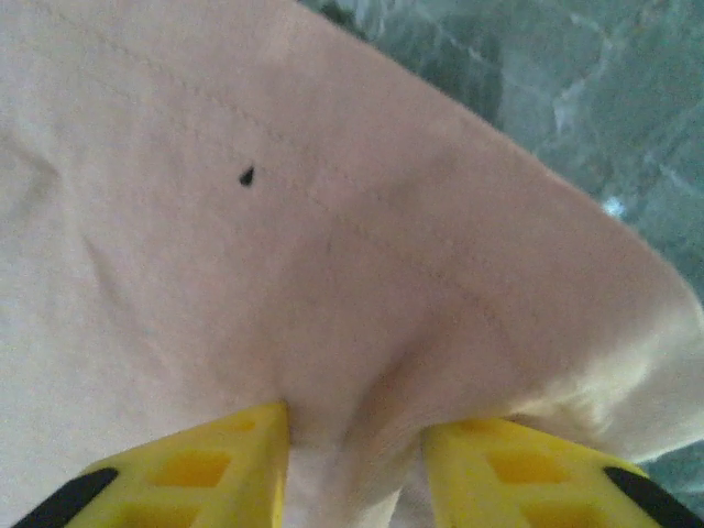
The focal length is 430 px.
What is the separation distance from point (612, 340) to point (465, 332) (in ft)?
0.08

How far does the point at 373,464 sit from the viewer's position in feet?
0.28

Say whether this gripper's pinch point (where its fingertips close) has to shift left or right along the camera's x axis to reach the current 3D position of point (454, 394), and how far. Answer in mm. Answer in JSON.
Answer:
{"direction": "right", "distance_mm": 17}

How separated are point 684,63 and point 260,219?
7.2 cm

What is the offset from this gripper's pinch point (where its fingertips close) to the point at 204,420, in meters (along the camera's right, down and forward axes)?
(-0.035, 0.001, 0.004)

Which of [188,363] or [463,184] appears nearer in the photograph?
[463,184]

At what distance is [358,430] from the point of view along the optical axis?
88 millimetres

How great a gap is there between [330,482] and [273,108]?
8.0 centimetres

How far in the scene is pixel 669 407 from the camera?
77 millimetres

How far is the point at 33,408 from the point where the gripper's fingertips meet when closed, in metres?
0.08

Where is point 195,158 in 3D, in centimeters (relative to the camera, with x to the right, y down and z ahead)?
(-2.9, -1.8, 7.7)

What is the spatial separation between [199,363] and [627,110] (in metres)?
0.09

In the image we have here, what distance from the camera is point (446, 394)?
0.253 feet

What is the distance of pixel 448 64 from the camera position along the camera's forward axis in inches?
2.69

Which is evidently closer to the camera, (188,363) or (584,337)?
(584,337)

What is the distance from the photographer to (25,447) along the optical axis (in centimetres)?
10.9

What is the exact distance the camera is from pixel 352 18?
6.8cm

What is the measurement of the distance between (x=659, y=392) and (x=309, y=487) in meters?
0.07

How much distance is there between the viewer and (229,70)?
7.2 centimetres

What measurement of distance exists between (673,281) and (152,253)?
0.303 ft

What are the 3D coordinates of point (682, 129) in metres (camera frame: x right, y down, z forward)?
(0.052, -0.021, 0.068)

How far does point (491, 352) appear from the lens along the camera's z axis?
7.5cm

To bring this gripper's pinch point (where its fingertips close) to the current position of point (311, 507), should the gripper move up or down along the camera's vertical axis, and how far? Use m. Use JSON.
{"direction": "down", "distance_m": 0.024}

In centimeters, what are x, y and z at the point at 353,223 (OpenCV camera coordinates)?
(-0.1, -0.6, 7.6)
